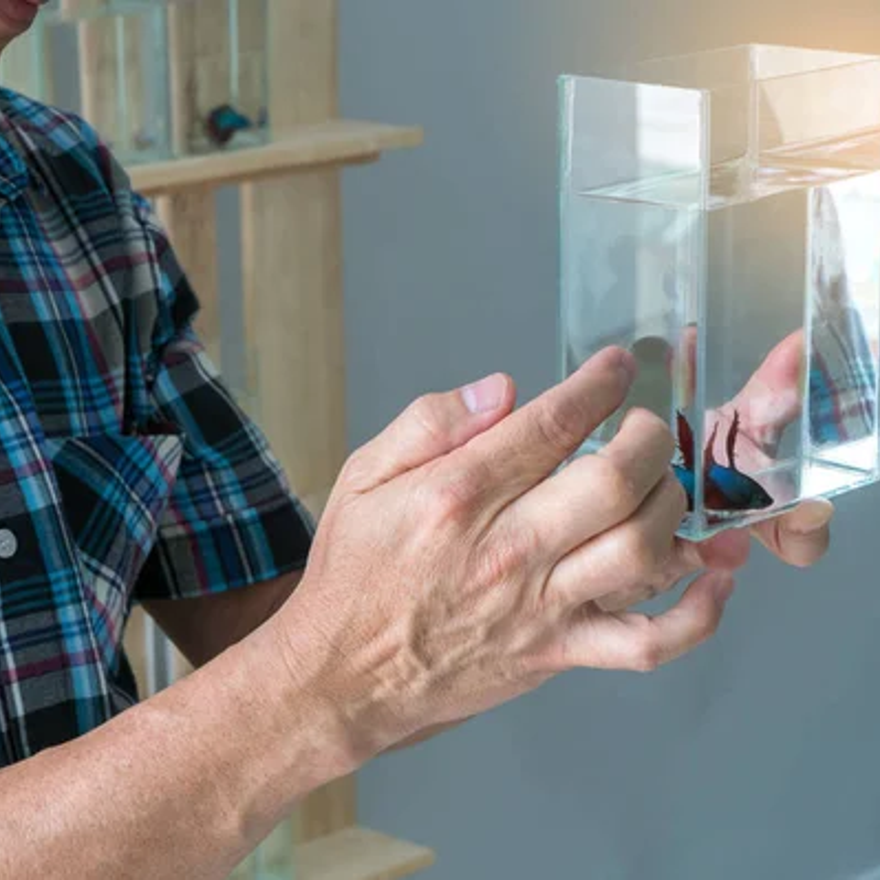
The distance between the lens and the rectangular glass container at <737, 265> is 129 cm.
In this image, the depth of the shirt pocket is roughly 149 cm.
Looking at the wooden shelf at <278, 155> and the point at <437, 636>, what sits nearer the lens is the point at <437, 636>.
The z-distance from the camera to the point at <605, 106> is 128 cm.
In this photo, of the point at <446, 526> and the point at <272, 80>, the more distant one is the point at <272, 80>.
